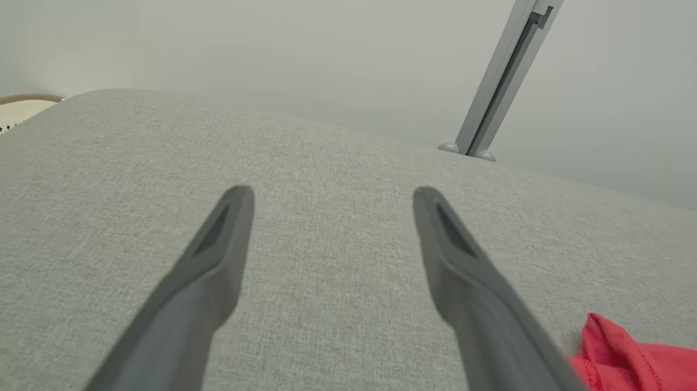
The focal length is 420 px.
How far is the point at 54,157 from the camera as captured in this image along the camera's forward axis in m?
0.32

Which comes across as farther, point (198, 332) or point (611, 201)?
point (611, 201)

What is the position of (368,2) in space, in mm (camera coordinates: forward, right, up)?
(640, 31, 307)

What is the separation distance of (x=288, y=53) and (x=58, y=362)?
0.60m

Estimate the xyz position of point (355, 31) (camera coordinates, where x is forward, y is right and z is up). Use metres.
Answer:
(0.670, 0.011, 0.270)

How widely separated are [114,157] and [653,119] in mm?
816

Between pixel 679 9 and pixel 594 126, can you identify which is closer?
pixel 679 9

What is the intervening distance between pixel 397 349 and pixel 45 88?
88.7 cm

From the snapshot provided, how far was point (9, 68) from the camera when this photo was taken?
30.54 inches

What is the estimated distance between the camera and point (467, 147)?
30.67 inches

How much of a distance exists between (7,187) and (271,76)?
49.9 centimetres

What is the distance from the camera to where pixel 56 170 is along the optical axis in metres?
0.31

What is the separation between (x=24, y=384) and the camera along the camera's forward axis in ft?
0.61

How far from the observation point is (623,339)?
0.24 meters

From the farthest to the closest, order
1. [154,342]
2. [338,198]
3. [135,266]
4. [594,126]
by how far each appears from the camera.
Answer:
[594,126] → [338,198] → [135,266] → [154,342]

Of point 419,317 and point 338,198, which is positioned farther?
point 338,198

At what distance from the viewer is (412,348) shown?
24.0 centimetres

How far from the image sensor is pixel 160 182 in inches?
12.25

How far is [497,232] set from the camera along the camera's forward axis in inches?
13.49

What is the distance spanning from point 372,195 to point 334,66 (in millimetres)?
423

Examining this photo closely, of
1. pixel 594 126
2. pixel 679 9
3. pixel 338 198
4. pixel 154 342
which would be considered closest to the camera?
pixel 154 342

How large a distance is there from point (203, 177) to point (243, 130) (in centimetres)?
9.7

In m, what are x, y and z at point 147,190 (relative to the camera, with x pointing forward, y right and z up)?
(0.301, -0.145, 0.004)
